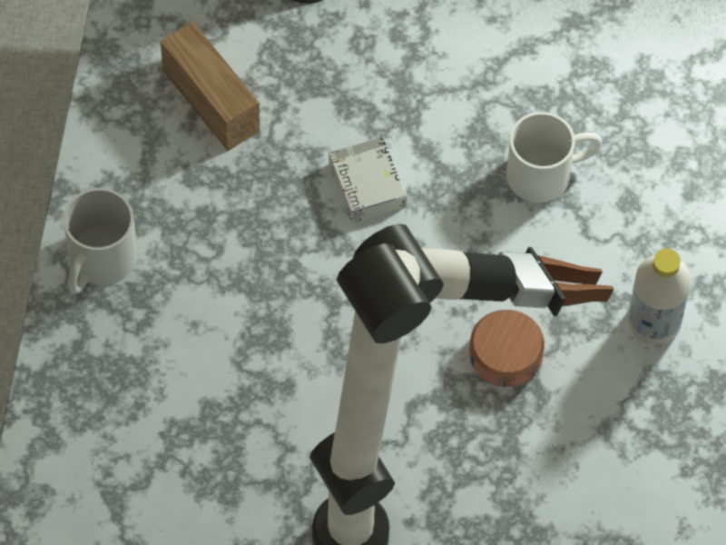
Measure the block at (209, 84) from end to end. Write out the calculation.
True size ≈ 15.2 cm
Opposite edges: (169, 35), (250, 135)
Size in pixels = √((250 − 169)² + (135 − 35)²) = 129 px
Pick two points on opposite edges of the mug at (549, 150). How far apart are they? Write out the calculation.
True size ≈ 10.4 cm
Opposite edges: (526, 200), (564, 121)
Size in pixels = √((564 − 526)² + (200 − 121)²) = 88 px
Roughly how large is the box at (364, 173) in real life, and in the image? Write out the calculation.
True size ≈ 8.8 cm
Opposite edges: (354, 145), (380, 214)
Size in pixels = √((380 − 354)² + (214 − 145)²) = 74 px
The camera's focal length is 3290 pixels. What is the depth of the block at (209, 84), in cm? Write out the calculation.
Depth = focal length × true size / size in pixels = 3290 × 15.2 / 129 = 387.7 cm
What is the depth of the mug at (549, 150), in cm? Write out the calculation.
Depth = focal length × true size / size in pixels = 3290 × 10.4 / 88 = 388.8 cm
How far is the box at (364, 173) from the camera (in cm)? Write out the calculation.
Depth = focal length × true size / size in pixels = 3290 × 8.8 / 74 = 391.2 cm
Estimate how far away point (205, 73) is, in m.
3.852
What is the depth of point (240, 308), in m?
3.792
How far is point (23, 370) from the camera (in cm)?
375.4
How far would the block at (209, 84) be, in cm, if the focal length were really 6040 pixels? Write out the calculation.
Depth = focal length × true size / size in pixels = 6040 × 15.2 / 129 = 711.7 cm
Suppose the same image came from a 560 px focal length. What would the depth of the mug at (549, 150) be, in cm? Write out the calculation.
Depth = focal length × true size / size in pixels = 560 × 10.4 / 88 = 66.2 cm
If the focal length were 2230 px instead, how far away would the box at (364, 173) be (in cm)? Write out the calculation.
Depth = focal length × true size / size in pixels = 2230 × 8.8 / 74 = 265.2 cm
